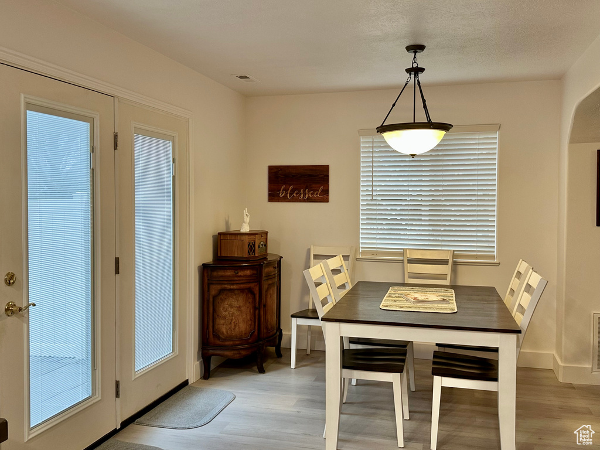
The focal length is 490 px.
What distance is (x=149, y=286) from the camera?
3416 mm

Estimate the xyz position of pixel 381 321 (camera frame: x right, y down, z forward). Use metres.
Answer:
(0.43, 0.52, 2.64)

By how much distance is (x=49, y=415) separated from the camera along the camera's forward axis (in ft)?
8.29

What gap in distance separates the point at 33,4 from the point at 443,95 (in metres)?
3.33

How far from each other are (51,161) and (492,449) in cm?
289

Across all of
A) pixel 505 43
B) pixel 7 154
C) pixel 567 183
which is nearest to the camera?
pixel 7 154

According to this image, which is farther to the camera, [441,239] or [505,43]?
[441,239]

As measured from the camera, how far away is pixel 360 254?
475cm

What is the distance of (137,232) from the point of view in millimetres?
3262

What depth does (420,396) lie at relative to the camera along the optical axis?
366cm

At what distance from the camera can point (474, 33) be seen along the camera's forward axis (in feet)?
9.98

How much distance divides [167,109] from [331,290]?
1.75 metres

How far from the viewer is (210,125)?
167 inches

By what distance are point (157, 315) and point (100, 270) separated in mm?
759

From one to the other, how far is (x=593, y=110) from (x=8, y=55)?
147 inches

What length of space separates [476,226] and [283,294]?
197cm

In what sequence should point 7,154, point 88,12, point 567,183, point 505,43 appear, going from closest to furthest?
point 7,154 → point 88,12 → point 505,43 → point 567,183

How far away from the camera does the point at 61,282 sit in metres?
2.60

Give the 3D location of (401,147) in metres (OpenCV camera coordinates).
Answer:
(0.64, -0.49, 3.13)

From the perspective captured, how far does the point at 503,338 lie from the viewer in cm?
251

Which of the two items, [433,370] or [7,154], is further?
[433,370]

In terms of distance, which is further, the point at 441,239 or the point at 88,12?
the point at 441,239

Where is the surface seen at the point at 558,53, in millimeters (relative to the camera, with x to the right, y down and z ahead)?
(1804, -1202, 3449)
